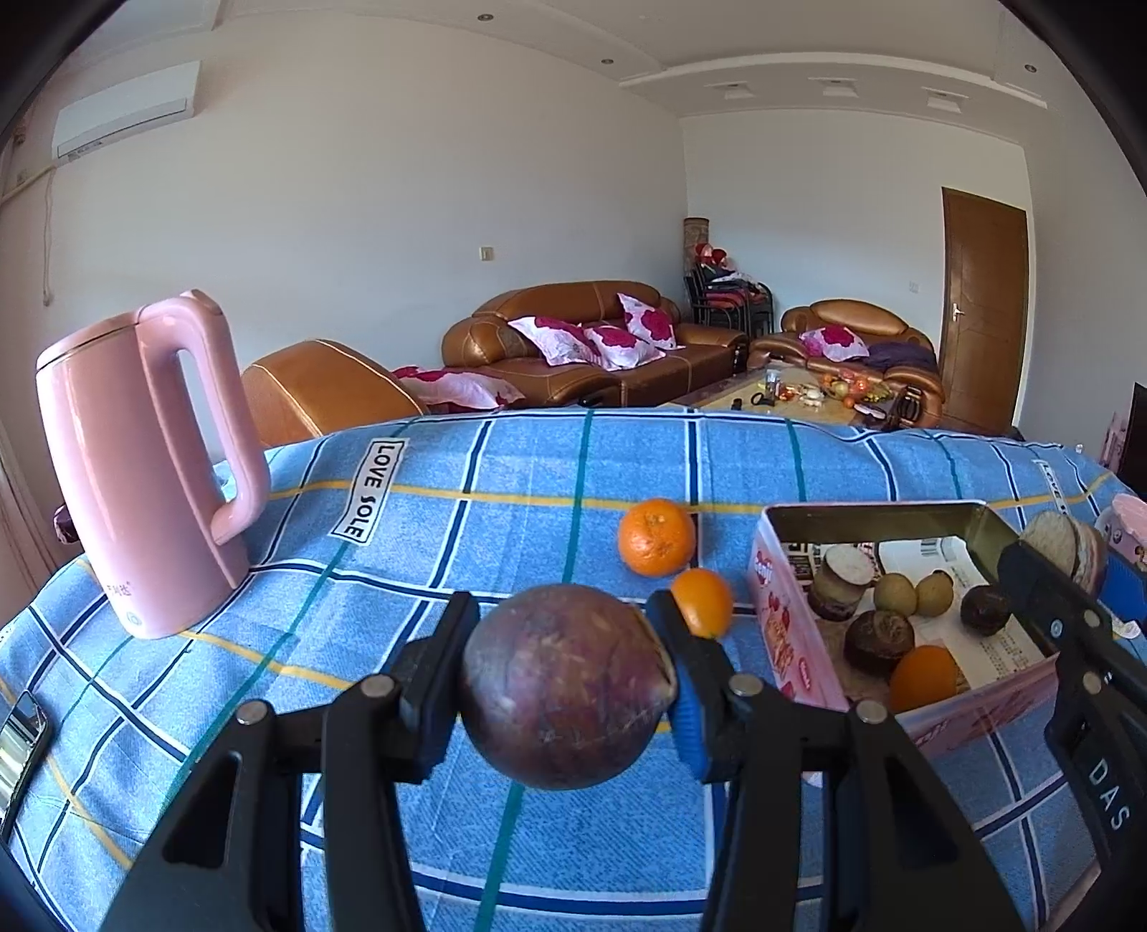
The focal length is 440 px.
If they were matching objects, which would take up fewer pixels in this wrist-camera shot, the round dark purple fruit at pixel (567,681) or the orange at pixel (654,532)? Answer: the orange
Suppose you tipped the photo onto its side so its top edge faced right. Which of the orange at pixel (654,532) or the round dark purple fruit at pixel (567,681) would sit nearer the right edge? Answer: the orange
